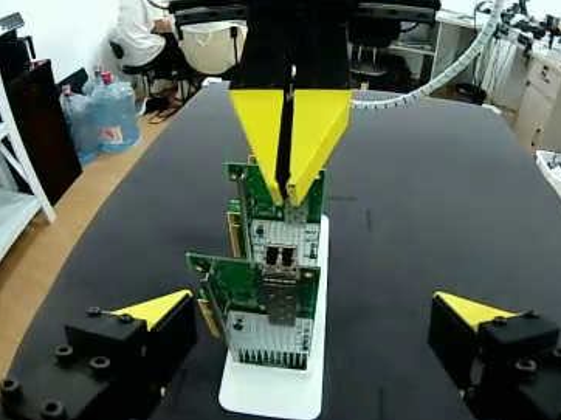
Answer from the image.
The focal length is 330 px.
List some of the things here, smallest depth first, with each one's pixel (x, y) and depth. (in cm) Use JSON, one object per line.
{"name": "green circuit board", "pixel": [228, 284], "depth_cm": 15.5}
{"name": "green circuit board", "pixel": [256, 202], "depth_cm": 22.2}
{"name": "blue water jug", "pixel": [76, 109], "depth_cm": 151.5}
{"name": "blue water jug", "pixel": [112, 104], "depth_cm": 163.5}
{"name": "black office chair", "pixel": [149, 73], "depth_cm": 216.8}

